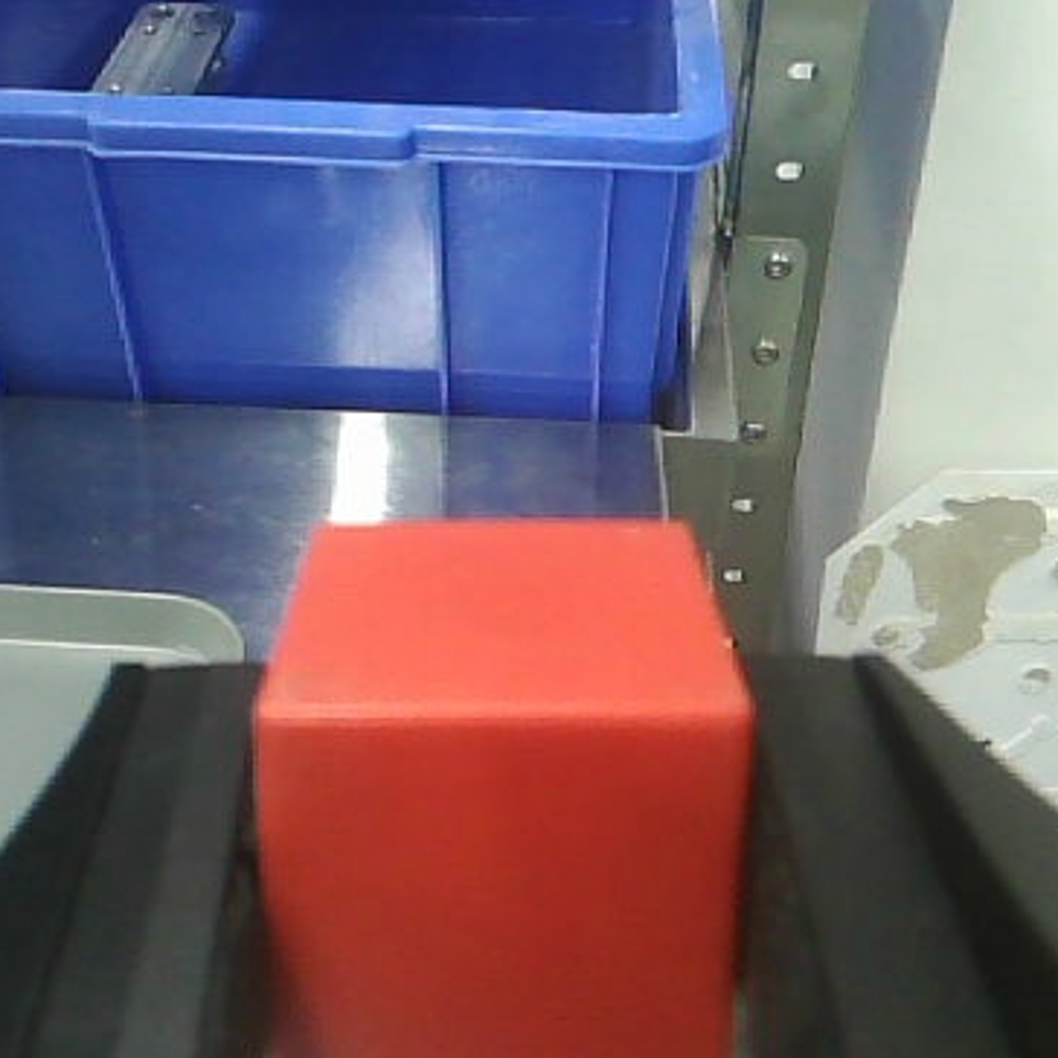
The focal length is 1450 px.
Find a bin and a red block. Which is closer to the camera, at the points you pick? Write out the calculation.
Bin: at (402, 196), depth ≈ 55.3 cm
Red block: at (507, 704), depth ≈ 9.1 cm
Comparison: 9.1 < 55.3
Closer: red block
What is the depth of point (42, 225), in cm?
57.4
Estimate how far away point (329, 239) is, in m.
0.570
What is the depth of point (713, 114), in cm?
53.2
